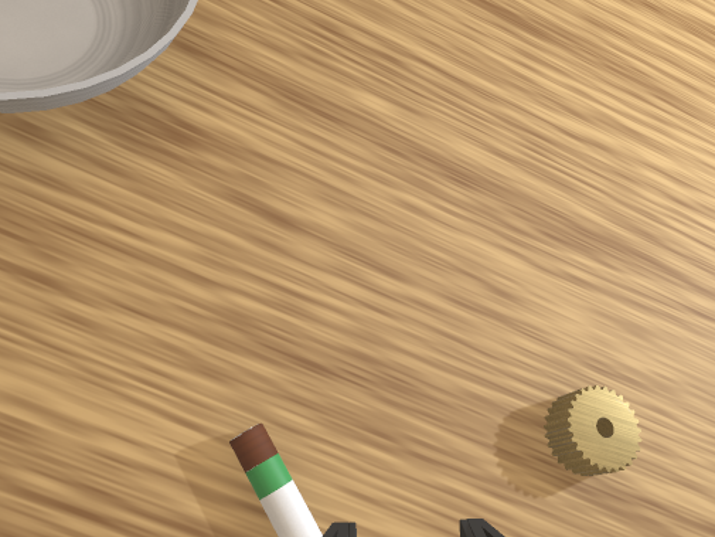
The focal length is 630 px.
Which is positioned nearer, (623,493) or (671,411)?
(623,493)

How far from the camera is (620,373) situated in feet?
1.03

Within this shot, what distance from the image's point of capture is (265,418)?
10.09 inches

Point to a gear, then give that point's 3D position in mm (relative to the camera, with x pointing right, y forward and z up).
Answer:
[582, 437], at (97, 273, -73)

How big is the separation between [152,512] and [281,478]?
1.89 inches

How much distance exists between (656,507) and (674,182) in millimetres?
192

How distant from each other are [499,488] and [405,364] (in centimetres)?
6.6

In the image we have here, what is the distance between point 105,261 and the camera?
0.859 feet

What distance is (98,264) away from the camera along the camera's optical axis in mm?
261

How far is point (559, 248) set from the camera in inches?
13.17

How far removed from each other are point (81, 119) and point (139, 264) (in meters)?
0.07

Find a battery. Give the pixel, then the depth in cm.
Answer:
[273,485], 23.4 cm

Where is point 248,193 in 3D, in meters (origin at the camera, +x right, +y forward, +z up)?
(-0.051, 0.293, 0.035)

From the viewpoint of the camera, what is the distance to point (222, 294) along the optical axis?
271mm

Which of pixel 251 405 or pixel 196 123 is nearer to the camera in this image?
pixel 251 405

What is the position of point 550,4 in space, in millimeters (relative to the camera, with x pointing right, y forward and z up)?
(125, 409, 171)

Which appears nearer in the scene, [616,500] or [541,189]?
[616,500]

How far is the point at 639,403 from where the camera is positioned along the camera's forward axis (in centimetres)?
31.2

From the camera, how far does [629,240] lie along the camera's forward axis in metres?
0.35
